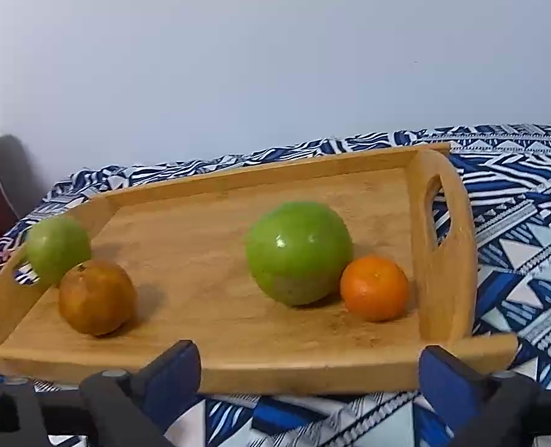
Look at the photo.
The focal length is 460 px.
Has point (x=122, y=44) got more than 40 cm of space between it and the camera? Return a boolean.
true
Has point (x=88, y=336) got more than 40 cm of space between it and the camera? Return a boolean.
false
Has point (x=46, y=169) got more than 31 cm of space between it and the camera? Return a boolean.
true
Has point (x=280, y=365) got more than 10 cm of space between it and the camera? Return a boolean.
true
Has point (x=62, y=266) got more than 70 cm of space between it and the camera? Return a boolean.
false
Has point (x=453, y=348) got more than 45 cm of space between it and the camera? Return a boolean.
false
